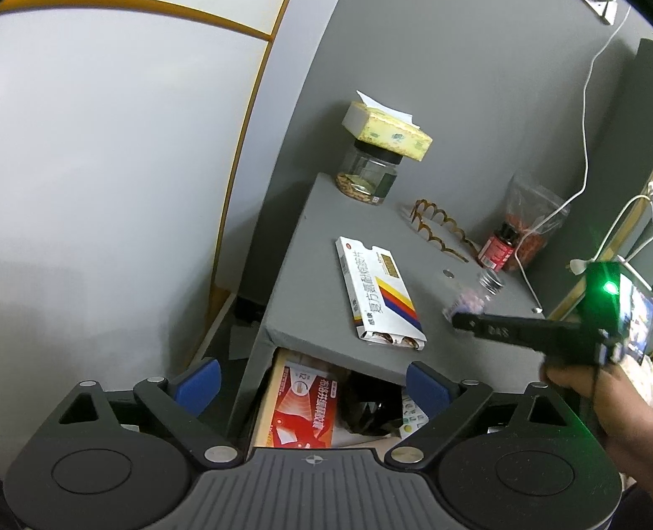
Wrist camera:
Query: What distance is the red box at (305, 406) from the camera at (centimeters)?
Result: 31.7 cm.
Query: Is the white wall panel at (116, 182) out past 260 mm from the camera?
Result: No.
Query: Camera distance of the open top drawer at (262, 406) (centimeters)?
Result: 27.5 cm.
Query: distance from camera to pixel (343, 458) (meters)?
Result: 0.060 m.
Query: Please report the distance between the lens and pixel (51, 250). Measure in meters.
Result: 0.135 m.
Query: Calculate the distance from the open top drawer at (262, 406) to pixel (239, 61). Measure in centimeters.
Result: 36.1 cm.
